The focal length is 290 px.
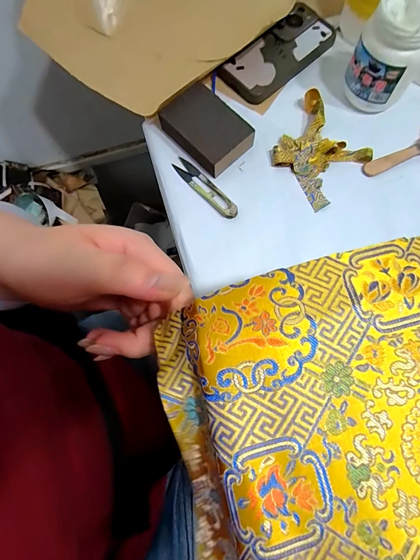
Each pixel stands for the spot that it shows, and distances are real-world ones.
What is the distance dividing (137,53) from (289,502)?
0.538 meters

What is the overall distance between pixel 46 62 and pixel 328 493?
66.2 cm

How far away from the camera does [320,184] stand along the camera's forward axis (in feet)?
1.184

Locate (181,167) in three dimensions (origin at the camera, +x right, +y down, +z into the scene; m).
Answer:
(-0.033, -0.136, 0.379)

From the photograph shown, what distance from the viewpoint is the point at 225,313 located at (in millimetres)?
141

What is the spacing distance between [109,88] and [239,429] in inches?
21.41

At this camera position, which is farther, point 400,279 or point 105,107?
point 105,107

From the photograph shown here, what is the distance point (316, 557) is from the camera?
0.103 m

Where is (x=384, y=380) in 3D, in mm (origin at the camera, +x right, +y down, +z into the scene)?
(79, 46, 122)

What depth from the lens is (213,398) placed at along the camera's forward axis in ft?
0.405

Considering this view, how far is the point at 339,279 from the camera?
138 mm

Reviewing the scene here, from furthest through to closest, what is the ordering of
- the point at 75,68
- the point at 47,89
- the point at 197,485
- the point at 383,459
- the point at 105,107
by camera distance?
the point at 105,107, the point at 47,89, the point at 75,68, the point at 197,485, the point at 383,459

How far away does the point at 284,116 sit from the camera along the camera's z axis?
0.396m

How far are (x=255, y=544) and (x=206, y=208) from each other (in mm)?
320

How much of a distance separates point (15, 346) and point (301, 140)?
376mm

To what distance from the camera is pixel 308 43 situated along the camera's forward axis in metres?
0.417

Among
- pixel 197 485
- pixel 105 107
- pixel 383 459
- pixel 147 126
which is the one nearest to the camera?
pixel 383 459

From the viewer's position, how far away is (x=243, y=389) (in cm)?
12.3

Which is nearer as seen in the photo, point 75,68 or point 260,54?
point 260,54

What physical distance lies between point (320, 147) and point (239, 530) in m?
0.391

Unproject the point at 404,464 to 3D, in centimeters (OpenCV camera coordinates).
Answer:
(8.3, 7.9, 11.1)

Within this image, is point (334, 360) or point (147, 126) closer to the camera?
point (334, 360)

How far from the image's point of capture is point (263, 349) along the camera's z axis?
128 millimetres
